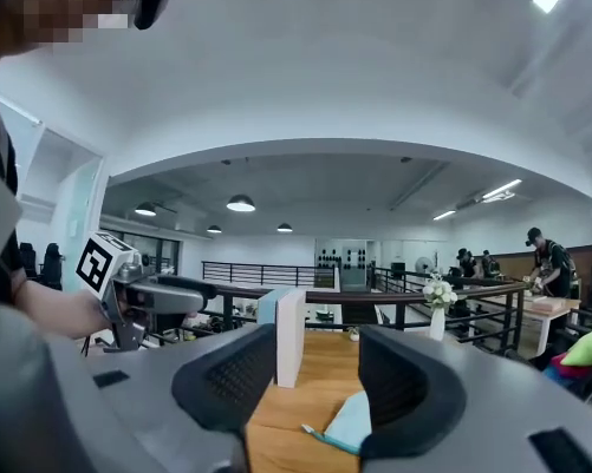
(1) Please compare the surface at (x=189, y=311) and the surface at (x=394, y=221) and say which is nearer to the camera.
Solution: The surface at (x=189, y=311).
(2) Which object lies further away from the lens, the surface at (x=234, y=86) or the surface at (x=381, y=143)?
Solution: The surface at (x=234, y=86).
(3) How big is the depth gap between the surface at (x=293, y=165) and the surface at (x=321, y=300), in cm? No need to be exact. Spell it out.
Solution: Two hundred eighty centimetres.
